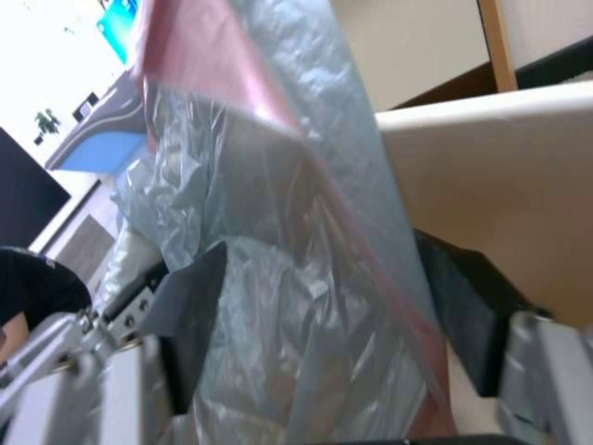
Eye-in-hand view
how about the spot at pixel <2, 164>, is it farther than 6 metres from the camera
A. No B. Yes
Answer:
A
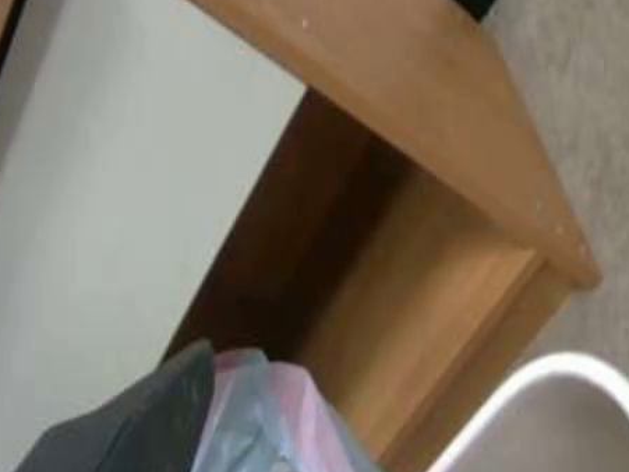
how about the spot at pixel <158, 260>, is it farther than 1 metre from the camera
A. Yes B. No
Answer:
B
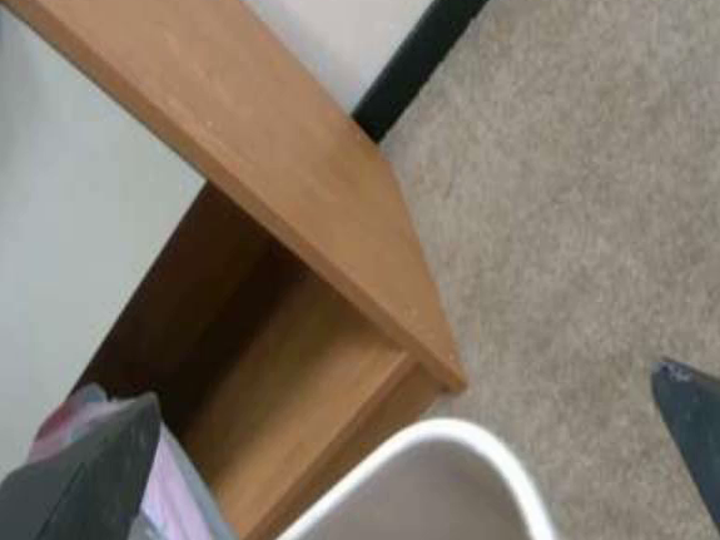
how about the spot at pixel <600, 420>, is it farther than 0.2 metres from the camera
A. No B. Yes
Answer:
B
